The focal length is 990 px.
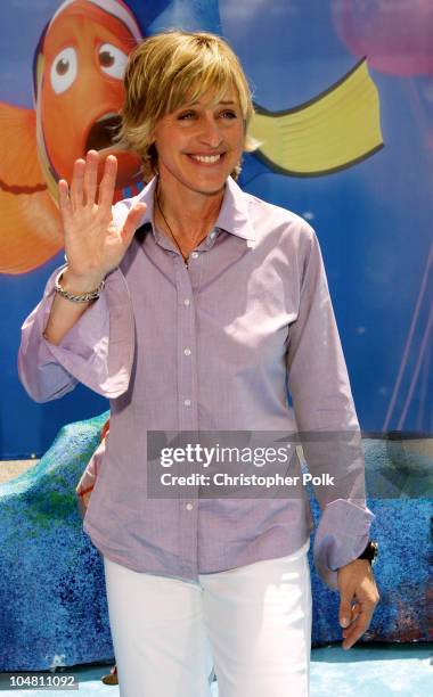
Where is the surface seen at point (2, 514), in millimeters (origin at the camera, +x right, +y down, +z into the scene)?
(-716, 556, 3332)

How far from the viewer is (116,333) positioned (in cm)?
176

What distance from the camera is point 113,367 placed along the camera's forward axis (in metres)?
1.74

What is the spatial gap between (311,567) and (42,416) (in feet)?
3.56

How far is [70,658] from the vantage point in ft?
10.9

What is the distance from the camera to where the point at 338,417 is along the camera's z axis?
1810mm

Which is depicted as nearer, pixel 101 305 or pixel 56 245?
pixel 101 305

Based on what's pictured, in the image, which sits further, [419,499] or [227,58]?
[419,499]

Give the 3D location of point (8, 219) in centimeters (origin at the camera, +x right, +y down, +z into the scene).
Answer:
(-72, -45, 347)

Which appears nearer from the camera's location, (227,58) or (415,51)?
(227,58)

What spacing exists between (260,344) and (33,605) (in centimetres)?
192

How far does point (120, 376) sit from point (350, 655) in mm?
2115

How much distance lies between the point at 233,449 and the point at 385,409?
1959 mm

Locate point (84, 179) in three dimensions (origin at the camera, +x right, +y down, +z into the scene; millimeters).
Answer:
(-224, -288, 1695)

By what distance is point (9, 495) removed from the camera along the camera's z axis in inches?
132

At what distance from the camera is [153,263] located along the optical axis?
181 centimetres

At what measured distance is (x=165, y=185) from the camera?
189 centimetres

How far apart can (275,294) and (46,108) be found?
6.44ft

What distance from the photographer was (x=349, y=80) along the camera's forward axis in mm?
3520

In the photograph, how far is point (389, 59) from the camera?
3531 millimetres

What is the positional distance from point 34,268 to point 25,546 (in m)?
0.95
